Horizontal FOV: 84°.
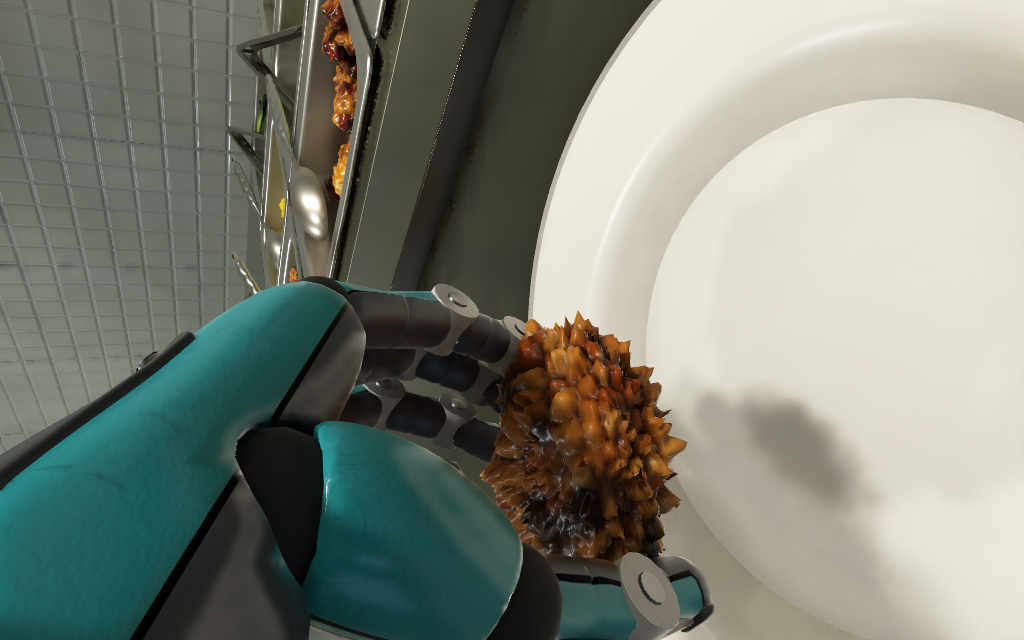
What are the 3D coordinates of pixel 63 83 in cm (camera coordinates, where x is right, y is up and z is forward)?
(-137.5, 72.5, 176.1)

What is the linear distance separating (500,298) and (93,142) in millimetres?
2243

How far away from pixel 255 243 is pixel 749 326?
134.6cm

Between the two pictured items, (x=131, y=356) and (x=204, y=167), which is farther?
(x=131, y=356)

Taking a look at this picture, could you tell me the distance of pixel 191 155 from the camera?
206.9cm

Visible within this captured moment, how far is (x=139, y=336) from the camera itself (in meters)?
2.652

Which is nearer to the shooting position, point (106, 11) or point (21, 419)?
point (106, 11)

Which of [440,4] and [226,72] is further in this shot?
[226,72]

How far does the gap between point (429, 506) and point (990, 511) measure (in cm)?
10.2

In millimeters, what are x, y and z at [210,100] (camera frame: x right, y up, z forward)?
(-1022, 744, 1947)

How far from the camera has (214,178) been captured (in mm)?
2167

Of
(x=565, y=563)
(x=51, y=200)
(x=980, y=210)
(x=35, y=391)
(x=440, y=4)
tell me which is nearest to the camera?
(x=565, y=563)

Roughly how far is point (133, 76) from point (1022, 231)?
2.266 meters

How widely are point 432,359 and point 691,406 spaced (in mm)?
79

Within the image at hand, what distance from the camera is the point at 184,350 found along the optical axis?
0.066 m

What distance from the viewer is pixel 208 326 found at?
0.073 m

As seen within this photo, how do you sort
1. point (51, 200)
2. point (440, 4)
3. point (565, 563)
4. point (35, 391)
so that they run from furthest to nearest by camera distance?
point (35, 391) → point (51, 200) → point (440, 4) → point (565, 563)

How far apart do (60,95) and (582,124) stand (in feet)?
7.360

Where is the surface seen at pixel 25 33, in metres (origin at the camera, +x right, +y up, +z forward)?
(-1.384, 0.815, 1.634)

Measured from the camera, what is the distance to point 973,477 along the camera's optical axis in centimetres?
10.2

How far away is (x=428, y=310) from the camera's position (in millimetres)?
104

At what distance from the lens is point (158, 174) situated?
2.083 meters

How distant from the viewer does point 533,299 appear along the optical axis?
0.198 metres
